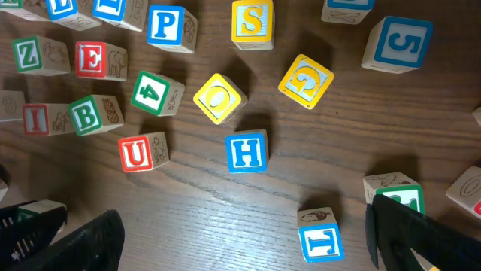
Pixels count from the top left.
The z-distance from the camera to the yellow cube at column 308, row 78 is 17.5 cm.
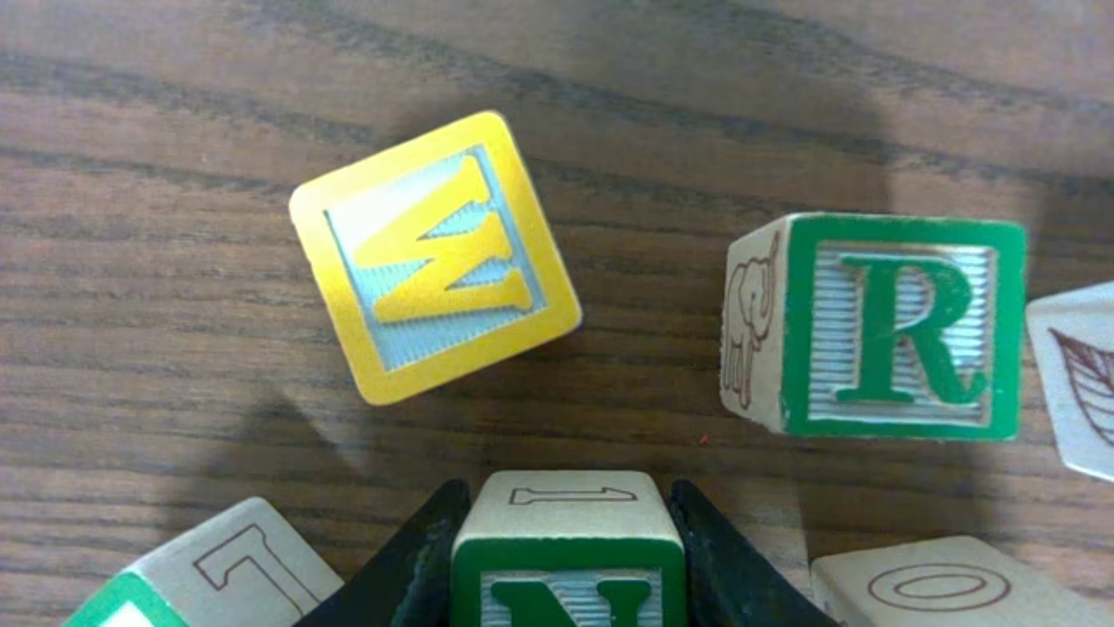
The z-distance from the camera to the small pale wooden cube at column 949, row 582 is 8.4 cm.
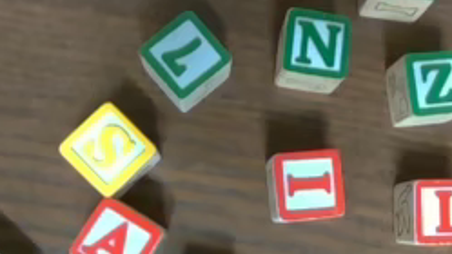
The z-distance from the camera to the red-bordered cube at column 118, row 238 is 24.9 cm.
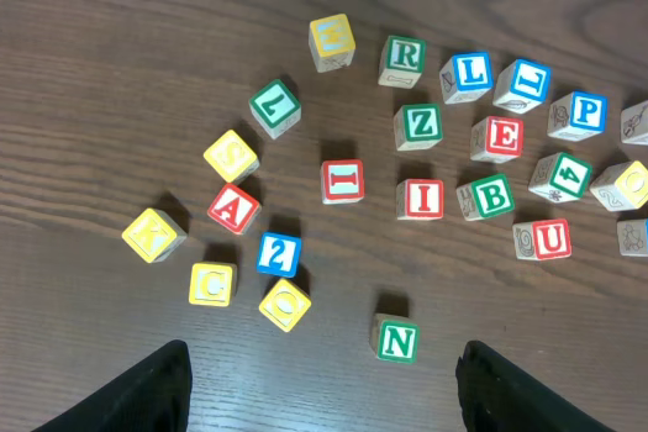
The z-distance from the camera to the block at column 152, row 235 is 29.6 cm.
